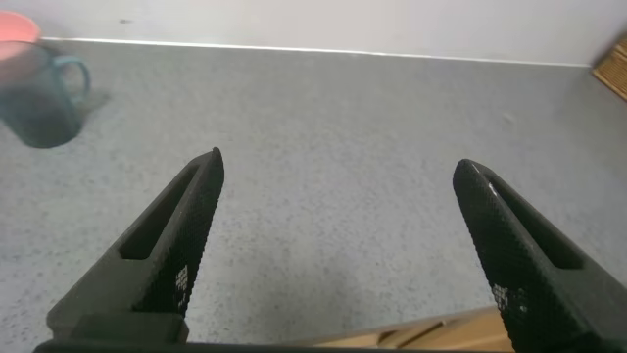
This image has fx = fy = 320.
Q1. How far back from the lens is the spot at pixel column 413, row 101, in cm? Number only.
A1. 62.7

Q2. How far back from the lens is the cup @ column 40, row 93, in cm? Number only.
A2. 36.8

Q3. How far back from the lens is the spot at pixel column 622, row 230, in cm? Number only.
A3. 49.5

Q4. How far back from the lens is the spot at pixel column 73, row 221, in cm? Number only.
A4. 36.4

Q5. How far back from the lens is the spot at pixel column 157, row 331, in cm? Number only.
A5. 6.0

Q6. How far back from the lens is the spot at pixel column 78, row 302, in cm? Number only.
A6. 6.5

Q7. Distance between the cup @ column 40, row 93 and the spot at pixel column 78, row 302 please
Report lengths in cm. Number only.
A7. 42.4

